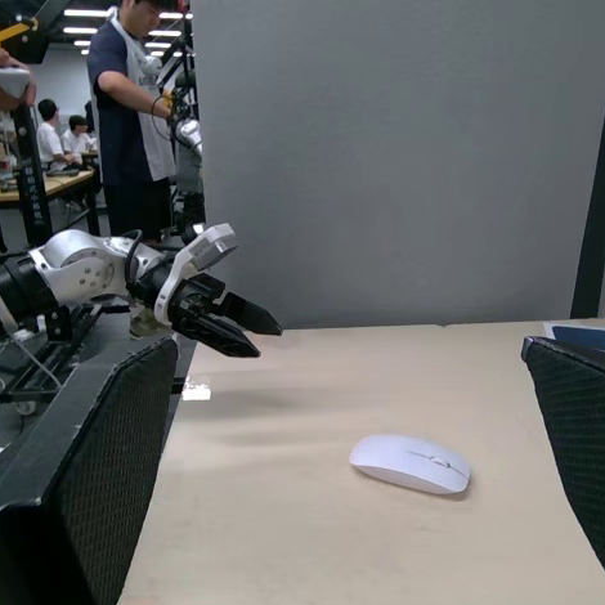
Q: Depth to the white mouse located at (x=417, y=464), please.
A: 45.7 cm
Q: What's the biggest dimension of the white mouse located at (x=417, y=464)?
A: 10.7 cm
